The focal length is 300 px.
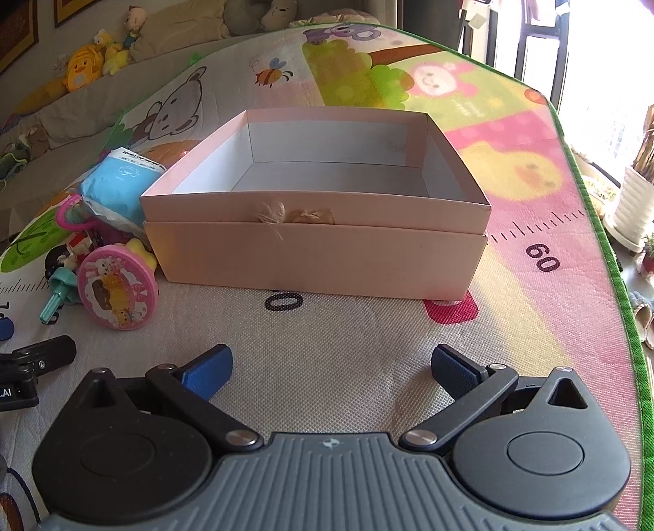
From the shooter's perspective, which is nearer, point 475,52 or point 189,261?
point 189,261

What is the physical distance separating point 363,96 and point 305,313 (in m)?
0.402

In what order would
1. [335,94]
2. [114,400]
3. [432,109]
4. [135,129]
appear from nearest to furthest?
[114,400] → [432,109] → [335,94] → [135,129]

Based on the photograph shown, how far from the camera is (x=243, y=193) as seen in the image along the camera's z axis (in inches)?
5.79

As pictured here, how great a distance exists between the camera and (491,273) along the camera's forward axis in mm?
198

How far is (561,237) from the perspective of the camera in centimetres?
20.8

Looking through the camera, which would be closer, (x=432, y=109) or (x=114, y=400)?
(x=114, y=400)

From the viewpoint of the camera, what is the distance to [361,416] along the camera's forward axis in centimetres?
13.1

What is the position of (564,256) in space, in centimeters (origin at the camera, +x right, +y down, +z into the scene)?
(19.0, -1.6, 19.5)

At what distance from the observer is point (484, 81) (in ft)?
1.206

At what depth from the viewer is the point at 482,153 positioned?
12.28 inches

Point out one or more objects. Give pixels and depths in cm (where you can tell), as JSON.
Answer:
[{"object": "open pink box", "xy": [319, 253], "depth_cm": 16.6}, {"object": "white plant pot", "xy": [634, 208]}, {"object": "stamp toy", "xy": [117, 292], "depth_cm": 14.9}, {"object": "cartoon play mat", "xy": [531, 172], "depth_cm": 27.2}]

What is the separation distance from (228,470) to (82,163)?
1075mm

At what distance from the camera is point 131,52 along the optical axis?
0.858 metres

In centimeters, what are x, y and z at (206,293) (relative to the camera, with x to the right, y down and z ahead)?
(-8.3, 1.2, 18.9)

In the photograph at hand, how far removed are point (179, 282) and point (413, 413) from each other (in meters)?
0.170

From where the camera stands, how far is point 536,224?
22.6cm

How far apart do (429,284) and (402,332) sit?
0.106 ft
